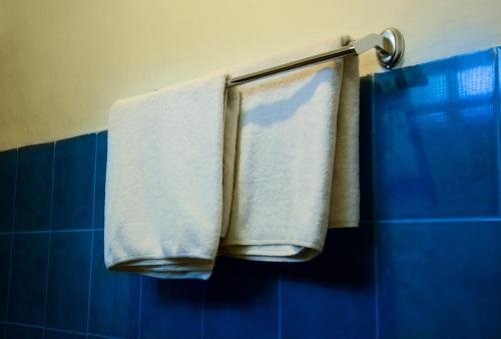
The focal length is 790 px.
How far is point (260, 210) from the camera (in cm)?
117.3
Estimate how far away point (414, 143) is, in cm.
113.6
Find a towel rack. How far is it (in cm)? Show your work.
Pixel: (379, 42)
Edge pixels: (226, 80), (403, 42)
Apparent size = √((403 − 226)² + (80 − 42)²) = 181 px
True size ≈ 26.6 cm
Depth = focal length × true size ÷ apparent size = 790 × 26.6 ÷ 181 = 116.1 cm
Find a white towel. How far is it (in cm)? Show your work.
Pixel: (296, 159)
Edge pixels: (270, 260), (326, 43)
Apparent size = √((326 − 270)² + (260 − 43)²) = 224 px
True size ≈ 32.4 cm
Depth = focal length × true size ÷ apparent size = 790 × 32.4 ÷ 224 = 114.3 cm
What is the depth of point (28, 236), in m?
1.655
